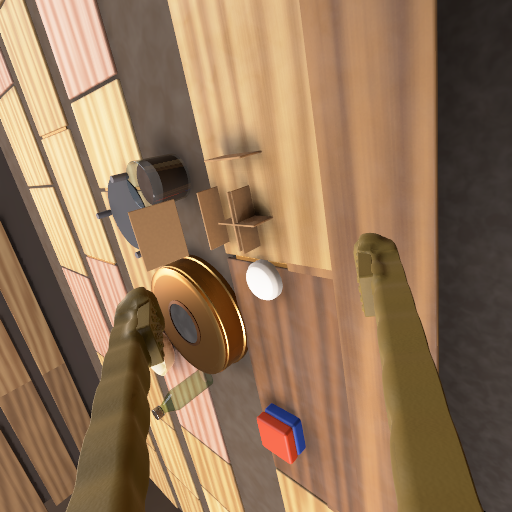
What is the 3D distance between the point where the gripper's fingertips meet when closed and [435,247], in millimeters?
281

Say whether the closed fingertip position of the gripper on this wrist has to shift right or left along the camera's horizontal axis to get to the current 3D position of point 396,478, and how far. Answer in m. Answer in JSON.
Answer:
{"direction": "right", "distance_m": 0.024}

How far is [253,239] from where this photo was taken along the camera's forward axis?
21.91 inches

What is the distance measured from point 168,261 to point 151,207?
90mm

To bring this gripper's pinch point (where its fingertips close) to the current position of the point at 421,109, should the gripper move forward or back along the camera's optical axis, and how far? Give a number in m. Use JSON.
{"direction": "forward", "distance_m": 0.162}

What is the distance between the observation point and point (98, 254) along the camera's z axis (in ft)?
3.72

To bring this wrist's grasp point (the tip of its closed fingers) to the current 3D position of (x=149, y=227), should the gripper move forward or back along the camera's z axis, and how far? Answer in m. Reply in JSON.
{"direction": "forward", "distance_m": 0.359}

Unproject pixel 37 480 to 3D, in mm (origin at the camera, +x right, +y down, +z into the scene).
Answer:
(-1425, 1464, 2281)

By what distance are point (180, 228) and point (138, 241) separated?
70 millimetres

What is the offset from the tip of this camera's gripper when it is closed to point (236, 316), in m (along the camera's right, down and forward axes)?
(-0.038, 0.105, 0.509)

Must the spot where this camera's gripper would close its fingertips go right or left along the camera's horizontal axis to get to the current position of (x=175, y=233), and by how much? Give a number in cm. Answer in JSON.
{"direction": "left", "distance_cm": 12.8}

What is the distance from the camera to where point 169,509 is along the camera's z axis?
306.8 cm

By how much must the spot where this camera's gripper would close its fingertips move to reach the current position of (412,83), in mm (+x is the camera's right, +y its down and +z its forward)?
(149, -177, 159)

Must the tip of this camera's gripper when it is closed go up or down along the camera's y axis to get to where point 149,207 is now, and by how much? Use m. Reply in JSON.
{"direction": "up", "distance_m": 0.086}

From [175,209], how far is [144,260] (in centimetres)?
9.3

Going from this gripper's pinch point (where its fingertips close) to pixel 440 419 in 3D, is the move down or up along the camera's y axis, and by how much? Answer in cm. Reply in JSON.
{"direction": "down", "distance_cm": 1.8}

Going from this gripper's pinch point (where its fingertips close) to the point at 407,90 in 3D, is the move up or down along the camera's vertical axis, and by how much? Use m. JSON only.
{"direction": "up", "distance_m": 0.173}

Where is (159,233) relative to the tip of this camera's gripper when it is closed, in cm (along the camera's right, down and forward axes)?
(-15.0, -4.8, 36.9)

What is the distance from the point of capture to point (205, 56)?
1.636 feet

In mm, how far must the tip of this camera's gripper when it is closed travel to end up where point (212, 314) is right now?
498
